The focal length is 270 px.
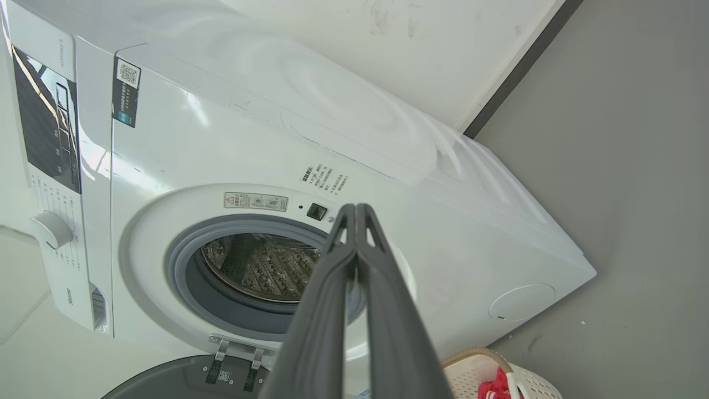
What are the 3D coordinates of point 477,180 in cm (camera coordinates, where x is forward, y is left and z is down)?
(51.8, -23.6, -2.9)

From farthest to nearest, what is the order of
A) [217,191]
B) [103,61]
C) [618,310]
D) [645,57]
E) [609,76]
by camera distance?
[609,76]
[645,57]
[618,310]
[217,191]
[103,61]

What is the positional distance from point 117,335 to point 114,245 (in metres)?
0.287

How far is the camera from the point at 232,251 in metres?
0.766

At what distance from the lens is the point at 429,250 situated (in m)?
0.393

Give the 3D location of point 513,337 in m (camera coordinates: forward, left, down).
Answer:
(0.553, -0.331, 0.292)

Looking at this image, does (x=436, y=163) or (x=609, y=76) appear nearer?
(x=436, y=163)

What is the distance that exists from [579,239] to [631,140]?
0.206 m

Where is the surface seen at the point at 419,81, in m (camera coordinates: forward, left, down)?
(0.845, -0.204, -0.354)

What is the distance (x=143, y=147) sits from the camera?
297 mm

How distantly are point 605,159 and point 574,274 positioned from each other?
0.253 meters

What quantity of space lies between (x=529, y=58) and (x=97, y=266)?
1.117 metres

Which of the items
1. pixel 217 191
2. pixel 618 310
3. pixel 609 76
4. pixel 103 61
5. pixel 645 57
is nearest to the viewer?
pixel 103 61

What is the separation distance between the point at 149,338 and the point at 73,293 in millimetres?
162

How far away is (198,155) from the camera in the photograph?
0.990ft

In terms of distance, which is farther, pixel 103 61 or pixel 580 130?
pixel 580 130

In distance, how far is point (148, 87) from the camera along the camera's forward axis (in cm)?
26.0

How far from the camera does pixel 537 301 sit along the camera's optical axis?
1.564 ft

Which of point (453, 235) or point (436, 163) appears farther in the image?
point (436, 163)

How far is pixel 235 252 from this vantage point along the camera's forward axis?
2.518 ft

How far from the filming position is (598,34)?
631 millimetres

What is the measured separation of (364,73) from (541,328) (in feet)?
2.557

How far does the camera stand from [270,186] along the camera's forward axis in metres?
0.326
